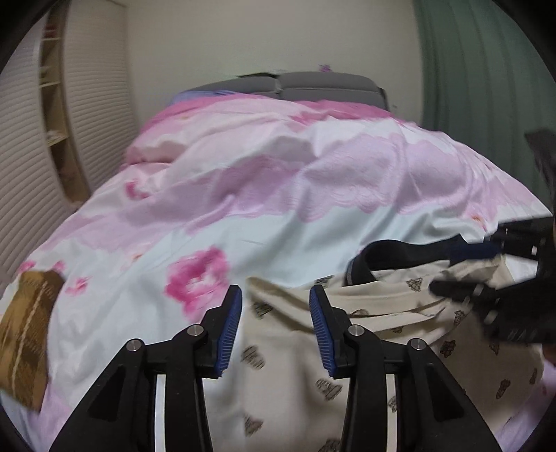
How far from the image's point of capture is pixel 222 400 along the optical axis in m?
0.129

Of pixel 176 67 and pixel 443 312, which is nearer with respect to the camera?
pixel 443 312

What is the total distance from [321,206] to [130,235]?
0.314 m

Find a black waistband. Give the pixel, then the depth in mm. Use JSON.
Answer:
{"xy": [399, 253], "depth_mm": 193}

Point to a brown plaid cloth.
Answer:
(24, 337)

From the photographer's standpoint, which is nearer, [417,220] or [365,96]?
[417,220]

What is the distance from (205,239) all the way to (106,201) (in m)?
0.386

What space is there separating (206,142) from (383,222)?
0.315 metres

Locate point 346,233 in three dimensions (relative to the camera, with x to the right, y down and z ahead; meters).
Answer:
(0.080, -0.004, 0.232)

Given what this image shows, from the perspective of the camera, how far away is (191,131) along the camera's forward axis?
16.23 inches

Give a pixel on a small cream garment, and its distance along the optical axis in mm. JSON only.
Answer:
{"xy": [399, 319], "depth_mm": 143}

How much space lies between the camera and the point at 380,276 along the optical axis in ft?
0.625

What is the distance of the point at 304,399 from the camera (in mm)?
129

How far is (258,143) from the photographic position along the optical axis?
26.6cm

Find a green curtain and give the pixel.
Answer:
[487,87]

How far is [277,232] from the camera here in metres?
0.215

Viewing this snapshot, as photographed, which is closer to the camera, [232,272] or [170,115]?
[232,272]

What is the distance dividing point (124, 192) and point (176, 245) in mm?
316

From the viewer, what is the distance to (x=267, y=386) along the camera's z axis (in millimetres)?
139

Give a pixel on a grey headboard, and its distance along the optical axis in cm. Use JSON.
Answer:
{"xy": [312, 83], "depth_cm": 137.7}

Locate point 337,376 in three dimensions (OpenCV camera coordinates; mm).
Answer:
(23, 52, 64)

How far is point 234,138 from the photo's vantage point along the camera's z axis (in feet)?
1.037
